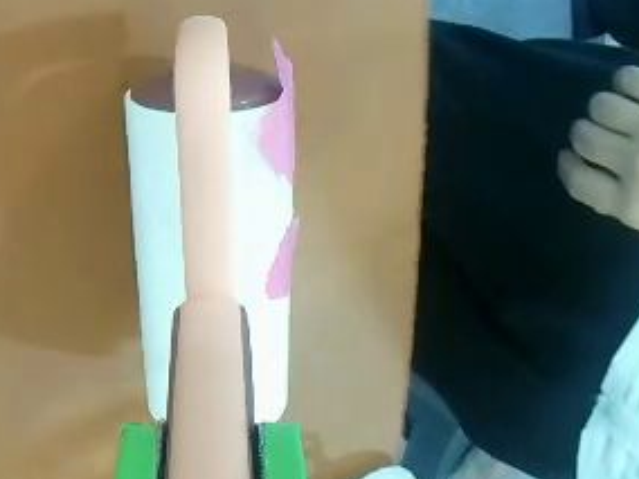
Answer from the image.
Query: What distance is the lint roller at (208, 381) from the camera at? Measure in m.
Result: 0.147
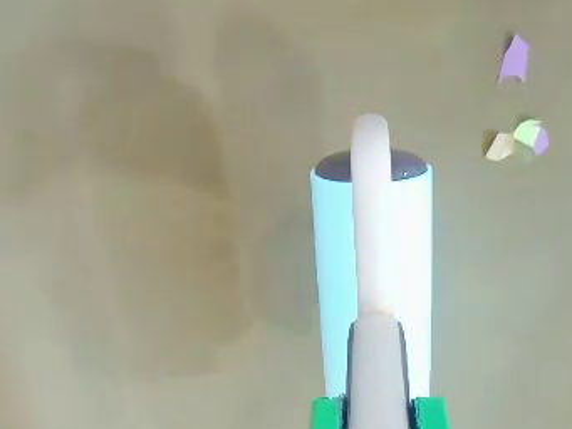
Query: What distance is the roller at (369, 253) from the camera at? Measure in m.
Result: 0.179
